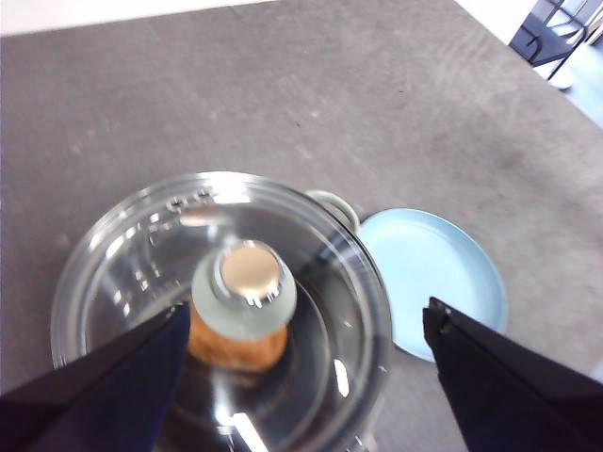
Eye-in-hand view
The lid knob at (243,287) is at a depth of 27.1 cm.
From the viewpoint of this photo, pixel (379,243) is 55.2 cm away.
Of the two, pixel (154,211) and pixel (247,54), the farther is pixel (247,54).
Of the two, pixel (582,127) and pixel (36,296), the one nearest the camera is pixel (36,296).
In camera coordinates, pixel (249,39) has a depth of 73.4 cm.
